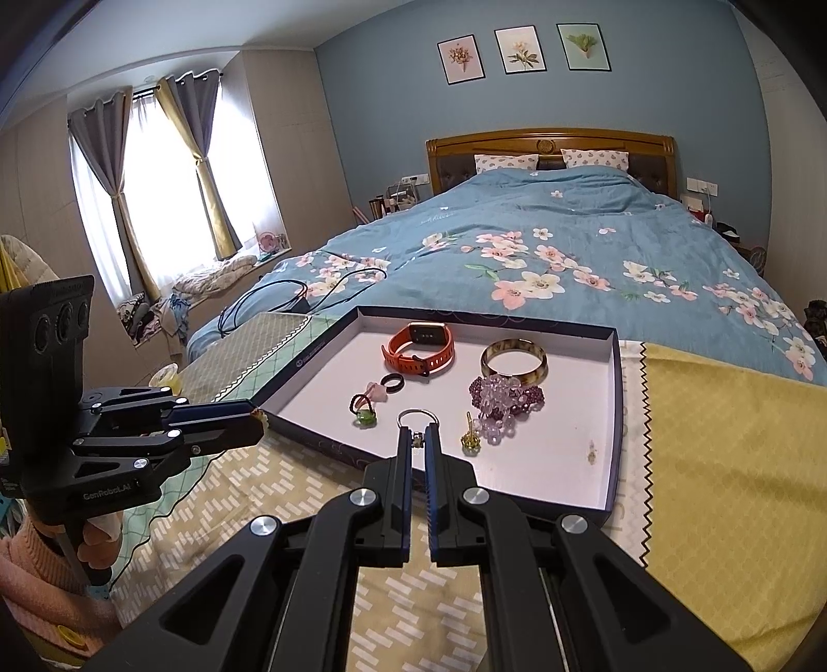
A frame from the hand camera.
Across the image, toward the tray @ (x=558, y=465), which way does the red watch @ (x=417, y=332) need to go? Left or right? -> right
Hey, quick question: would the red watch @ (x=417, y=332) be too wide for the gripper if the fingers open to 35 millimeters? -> Yes
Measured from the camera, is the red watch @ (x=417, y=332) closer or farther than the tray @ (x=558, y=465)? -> farther
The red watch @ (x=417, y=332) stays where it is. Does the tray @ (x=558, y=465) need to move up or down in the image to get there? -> up
